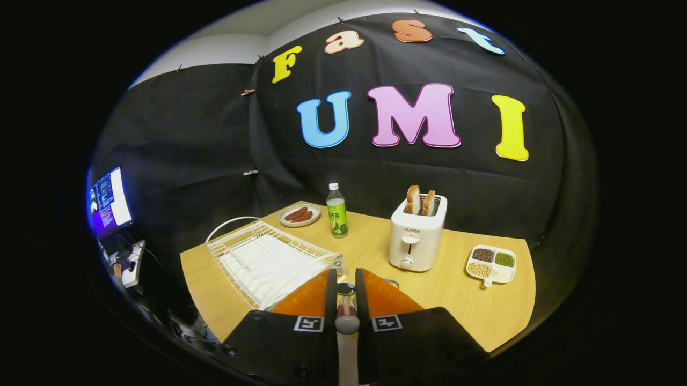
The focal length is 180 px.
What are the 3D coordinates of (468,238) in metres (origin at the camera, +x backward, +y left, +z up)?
(-0.488, -0.413, -0.150)

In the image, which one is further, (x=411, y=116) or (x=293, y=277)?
(x=411, y=116)

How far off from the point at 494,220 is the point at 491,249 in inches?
9.58

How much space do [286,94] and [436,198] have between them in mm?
992

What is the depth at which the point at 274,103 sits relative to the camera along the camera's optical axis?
0.865 meters

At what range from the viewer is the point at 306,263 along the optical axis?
1.484 ft

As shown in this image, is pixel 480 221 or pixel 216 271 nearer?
pixel 216 271

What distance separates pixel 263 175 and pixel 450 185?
3.538 feet

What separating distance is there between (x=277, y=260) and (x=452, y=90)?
0.898 metres

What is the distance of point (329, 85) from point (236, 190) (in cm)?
91.5

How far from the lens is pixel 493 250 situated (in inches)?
14.19

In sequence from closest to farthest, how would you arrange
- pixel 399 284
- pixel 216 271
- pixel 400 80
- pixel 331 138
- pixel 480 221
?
pixel 399 284
pixel 216 271
pixel 400 80
pixel 480 221
pixel 331 138

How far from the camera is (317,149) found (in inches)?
32.28

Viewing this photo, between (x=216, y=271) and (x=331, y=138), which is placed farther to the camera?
(x=331, y=138)

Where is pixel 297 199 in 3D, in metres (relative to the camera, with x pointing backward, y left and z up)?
(-1.036, 0.309, 0.004)

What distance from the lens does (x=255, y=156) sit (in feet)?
3.409

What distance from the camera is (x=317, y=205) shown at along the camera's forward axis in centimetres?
91.7

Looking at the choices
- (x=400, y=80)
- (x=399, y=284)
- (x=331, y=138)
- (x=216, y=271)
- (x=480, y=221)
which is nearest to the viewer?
(x=399, y=284)

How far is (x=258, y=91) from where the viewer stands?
90.3cm

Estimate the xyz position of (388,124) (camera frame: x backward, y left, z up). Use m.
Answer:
(-0.608, -0.154, 0.338)

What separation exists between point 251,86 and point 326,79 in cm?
74.3

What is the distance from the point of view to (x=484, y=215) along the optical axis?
0.542m

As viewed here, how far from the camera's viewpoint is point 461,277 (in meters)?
0.330
